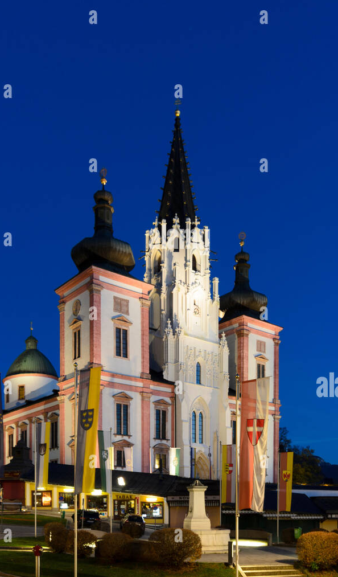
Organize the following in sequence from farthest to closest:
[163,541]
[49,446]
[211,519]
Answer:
[49,446]
[211,519]
[163,541]

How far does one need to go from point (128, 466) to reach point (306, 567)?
134 feet

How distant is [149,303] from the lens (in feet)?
233

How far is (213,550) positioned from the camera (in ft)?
96.5

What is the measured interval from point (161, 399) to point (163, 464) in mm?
5859

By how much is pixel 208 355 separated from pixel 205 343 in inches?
52.2

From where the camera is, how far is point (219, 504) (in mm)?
44558

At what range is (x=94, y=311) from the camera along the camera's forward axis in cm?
6605

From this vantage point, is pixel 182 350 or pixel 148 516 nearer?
pixel 148 516

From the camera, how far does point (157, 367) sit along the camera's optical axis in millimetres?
76779

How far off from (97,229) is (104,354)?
1270 cm

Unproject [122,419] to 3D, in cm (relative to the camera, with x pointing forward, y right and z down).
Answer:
(6692, -404, 1140)

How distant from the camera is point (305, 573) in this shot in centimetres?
2624

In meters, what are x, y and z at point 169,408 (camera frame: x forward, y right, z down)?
(72.36, 0.08, 11.33)

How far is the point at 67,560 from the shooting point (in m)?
28.0

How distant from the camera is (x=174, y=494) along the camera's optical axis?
49.8 metres

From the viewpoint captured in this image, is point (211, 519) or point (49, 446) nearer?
point (211, 519)

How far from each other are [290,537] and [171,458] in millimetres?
32387

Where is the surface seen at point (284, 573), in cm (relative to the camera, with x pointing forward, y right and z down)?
(2628, 395, 971)

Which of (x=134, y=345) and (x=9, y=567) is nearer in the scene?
(x=9, y=567)

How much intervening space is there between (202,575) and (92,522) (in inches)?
707

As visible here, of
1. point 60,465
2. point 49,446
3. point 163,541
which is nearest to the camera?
point 163,541

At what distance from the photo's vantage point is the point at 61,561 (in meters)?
27.8
